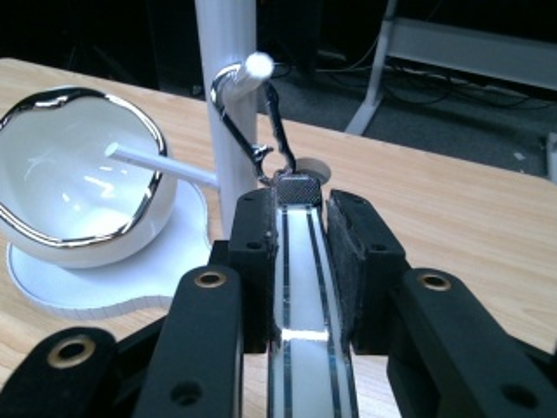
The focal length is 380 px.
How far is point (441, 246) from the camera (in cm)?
32.8
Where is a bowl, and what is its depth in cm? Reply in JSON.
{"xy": [79, 206], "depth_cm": 31.2}
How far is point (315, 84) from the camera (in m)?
1.834
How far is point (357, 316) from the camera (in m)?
0.080
